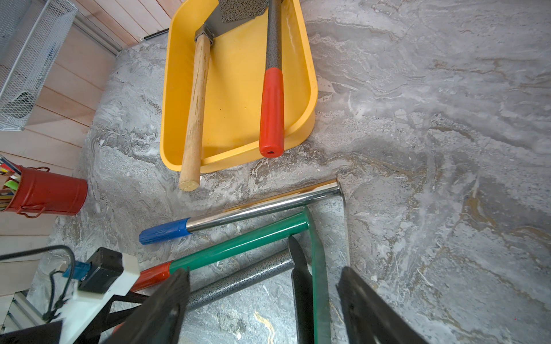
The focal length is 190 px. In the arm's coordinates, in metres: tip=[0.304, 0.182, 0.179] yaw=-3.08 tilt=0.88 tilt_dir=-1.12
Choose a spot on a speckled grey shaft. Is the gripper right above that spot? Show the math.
Speckled grey shaft: at (238, 283)
Going straight down, the gripper lands at: (320, 258)
Error right in the picture ≈ -0.114 m
Error up in the picture ≈ -0.035 m
Picture right, in the arm's axes = (cos(yaw), sin(yaw)) = (cos(-3.08), sin(-3.08)) = (-0.998, -0.062)
Picture up, in the arm's axes = (-sin(yaw), cos(yaw)) = (0.062, -0.998)
Move = error right × picture right + error up × picture up = -0.114 × (-0.998, -0.062) + (-0.035) × (0.062, -0.998) = (0.112, 0.042) m
Goal = tip + move = (0.304, 0.182) + (0.112, 0.042) = (0.416, 0.224) m
Distance to move = √(0.112² + 0.042²) = 0.120 m
Lined up (within 0.02 m)? 0.120 ≥ 0.02, so no
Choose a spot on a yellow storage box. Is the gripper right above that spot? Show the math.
Yellow storage box: at (236, 104)
Going straight down, the gripper lands at: (320, 258)
Error right in the picture ≈ -0.132 m
Error up in the picture ≈ 0.239 m
Picture right, in the arm's axes = (cos(yaw), sin(yaw)) = (cos(-3.08), sin(-3.08)) = (-0.998, -0.062)
Picture up, in the arm's axes = (-sin(yaw), cos(yaw)) = (0.062, -0.998)
Move = error right × picture right + error up × picture up = -0.132 × (-0.998, -0.062) + 0.239 × (0.062, -0.998) = (0.147, -0.230) m
Goal = tip + move = (0.304, 0.182) + (0.147, -0.230) = (0.451, -0.048) m
Distance to move = √(0.147² + (-0.230)²) = 0.273 m
Lined up (within 0.02 m)? 0.273 ≥ 0.02, so no
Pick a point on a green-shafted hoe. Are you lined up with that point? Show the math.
Green-shafted hoe: at (238, 245)
Going straight down, the gripper lands at: (320, 258)
Error right in the picture ≈ -0.110 m
Error up in the picture ≈ 0.011 m
Picture right, in the arm's axes = (cos(yaw), sin(yaw)) = (cos(-3.08), sin(-3.08)) = (-0.998, -0.062)
Picture up, in the arm's axes = (-sin(yaw), cos(yaw)) = (0.062, -0.998)
Move = error right × picture right + error up × picture up = -0.110 × (-0.998, -0.062) + 0.011 × (0.062, -0.998) = (0.110, -0.004) m
Goal = tip + move = (0.304, 0.182) + (0.110, -0.004) = (0.414, 0.178) m
Distance to move = √(0.110² + (-0.004)²) = 0.110 m
Lined up (within 0.02 m)? 0.110 ≥ 0.02, so no
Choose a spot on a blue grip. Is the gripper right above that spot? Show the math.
Blue grip: at (165, 232)
Going straight down, the gripper lands at: (320, 258)
Error right in the picture ≈ -0.248 m
Error up in the picture ≈ 0.028 m
Picture right, in the arm's axes = (cos(yaw), sin(yaw)) = (cos(-3.08), sin(-3.08)) = (-0.998, -0.062)
Picture up, in the arm's axes = (-sin(yaw), cos(yaw)) = (0.062, -0.998)
Move = error right × picture right + error up × picture up = -0.248 × (-0.998, -0.062) + 0.028 × (0.062, -0.998) = (0.249, -0.013) m
Goal = tip + move = (0.304, 0.182) + (0.249, -0.013) = (0.553, 0.169) m
Distance to move = √(0.249² + (-0.013)²) = 0.249 m
Lined up (within 0.02 m)? 0.249 ≥ 0.02, so no
